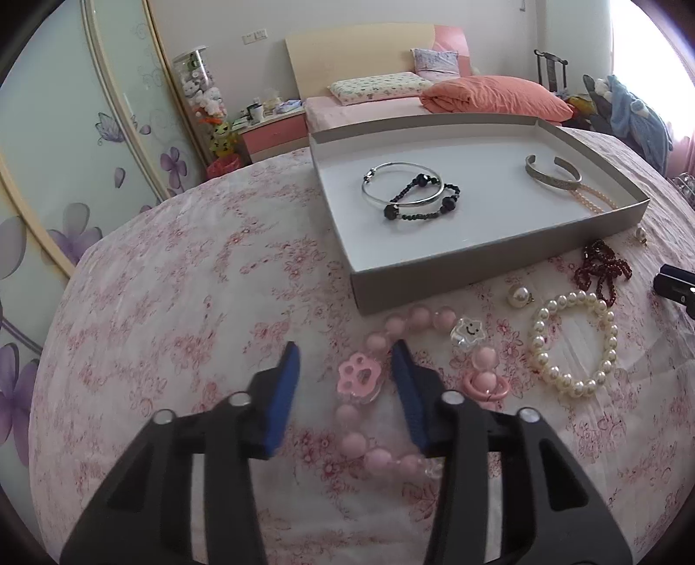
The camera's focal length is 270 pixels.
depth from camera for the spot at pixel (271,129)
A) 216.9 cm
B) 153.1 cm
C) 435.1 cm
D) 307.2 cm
B) 153.1 cm

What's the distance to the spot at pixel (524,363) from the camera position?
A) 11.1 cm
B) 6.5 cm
A) 11.1 cm

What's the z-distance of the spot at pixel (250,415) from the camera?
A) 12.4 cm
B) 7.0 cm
B) 7.0 cm

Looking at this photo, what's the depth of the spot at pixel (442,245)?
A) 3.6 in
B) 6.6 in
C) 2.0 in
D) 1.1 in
B) 6.6 in

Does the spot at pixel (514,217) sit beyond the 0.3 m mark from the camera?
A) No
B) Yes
A) No

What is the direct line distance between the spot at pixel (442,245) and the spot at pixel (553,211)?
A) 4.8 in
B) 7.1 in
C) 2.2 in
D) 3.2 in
A) 4.8 in

